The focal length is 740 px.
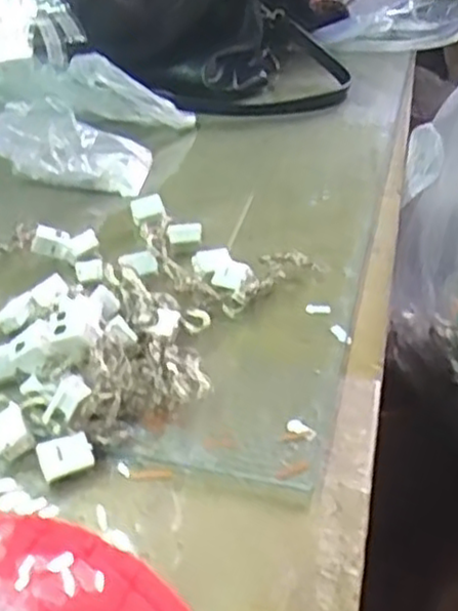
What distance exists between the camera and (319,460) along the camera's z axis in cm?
41.2

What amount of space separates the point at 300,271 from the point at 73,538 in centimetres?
26.6

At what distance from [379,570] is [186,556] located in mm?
323

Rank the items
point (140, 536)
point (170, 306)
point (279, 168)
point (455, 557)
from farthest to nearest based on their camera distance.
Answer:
point (279, 168) > point (455, 557) > point (170, 306) > point (140, 536)

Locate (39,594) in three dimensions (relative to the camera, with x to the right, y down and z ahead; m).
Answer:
(-0.086, 0.130, 0.344)

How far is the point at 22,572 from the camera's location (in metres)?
0.350

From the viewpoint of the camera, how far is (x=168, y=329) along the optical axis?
485 mm

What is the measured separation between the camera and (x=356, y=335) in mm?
502

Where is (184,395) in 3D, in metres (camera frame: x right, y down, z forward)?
(-0.026, 0.053, 0.441)

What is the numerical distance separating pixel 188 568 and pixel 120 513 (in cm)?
5.1

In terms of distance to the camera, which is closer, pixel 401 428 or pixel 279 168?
pixel 401 428

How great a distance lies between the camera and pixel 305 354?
0.490 m

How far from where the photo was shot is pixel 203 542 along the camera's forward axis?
0.371 meters

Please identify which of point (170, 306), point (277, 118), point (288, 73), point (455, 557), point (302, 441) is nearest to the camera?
point (302, 441)

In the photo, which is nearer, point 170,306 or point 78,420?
point 78,420

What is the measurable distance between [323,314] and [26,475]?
0.743 ft

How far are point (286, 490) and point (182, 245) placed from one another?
0.828 ft

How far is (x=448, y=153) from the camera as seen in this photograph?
2.216 ft

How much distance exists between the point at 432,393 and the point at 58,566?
0.448m

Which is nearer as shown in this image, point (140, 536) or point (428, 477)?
point (140, 536)

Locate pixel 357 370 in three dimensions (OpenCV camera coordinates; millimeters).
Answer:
(82, 41, 475)

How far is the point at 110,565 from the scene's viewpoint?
14.13 inches

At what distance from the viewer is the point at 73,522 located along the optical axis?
1.261 ft
